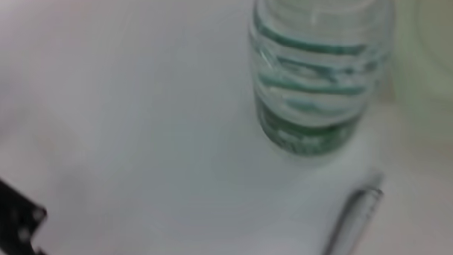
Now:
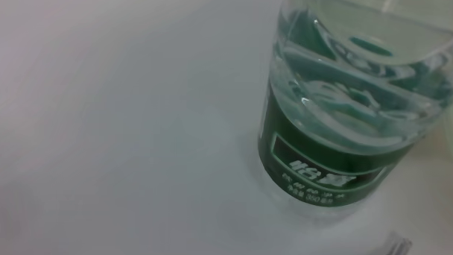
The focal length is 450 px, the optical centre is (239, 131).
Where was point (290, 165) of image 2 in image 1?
[279, 133]
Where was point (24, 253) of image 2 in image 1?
[100, 210]
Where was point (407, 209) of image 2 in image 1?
[382, 148]
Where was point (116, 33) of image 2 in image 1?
[139, 29]
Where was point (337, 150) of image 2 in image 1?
[305, 125]
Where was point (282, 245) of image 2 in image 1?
[286, 186]
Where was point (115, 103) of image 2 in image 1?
[147, 89]
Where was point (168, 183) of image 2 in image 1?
[196, 148]
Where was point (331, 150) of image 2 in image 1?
[301, 125]
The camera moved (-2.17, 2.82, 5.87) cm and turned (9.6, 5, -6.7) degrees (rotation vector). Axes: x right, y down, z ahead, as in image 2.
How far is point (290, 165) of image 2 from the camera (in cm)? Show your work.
Match in image 1: (279, 133)
Lens distortion: small
With the camera's turn undone = (279, 133) rotated by (-9.6, -5, 6.7) degrees = (235, 211)
Disparity in x = 235 − 290 = -55 px
Pixels from centre = 235 − 239 = -4 px
Depth = (focal length × move right − pixels from centre × move ahead) ÷ disparity = (450 × (-2.17) − (-4) × 5.87) ÷ (-55) = (-976.5 − (-23.48)) ÷ (-55) = -953.02 ÷ (-55) = 17.3 cm
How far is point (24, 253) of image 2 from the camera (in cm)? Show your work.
Match in image 1: (100, 210)
Lens distortion: small
With the camera's turn undone = (100, 210) rotated by (-9.6, -5, 6.7) degrees = (35, 274)
Disparity in y = 274 − 253 = 21 px
Pixels from centre = 274 − 131 = 143 px
Depth = (focal length × move down − pixels from centre × move ahead) ÷ disparity = (450 × 2.82 − 143 × 5.87) ÷ 21 = (1269 − 839.41) ÷ 21 = 429.59 ÷ 21 = 20.5 cm
